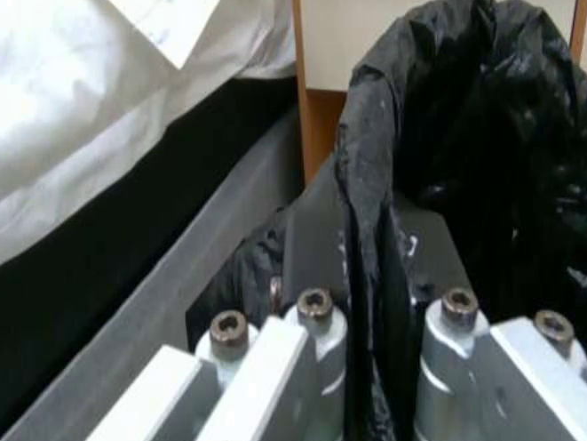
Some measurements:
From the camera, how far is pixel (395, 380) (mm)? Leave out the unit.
101
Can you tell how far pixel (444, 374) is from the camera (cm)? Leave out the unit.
8.6
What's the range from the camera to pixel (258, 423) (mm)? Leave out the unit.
67
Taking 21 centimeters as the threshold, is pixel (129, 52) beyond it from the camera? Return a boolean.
true
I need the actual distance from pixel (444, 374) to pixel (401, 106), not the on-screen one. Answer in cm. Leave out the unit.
8.5
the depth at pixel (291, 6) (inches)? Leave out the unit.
28.3
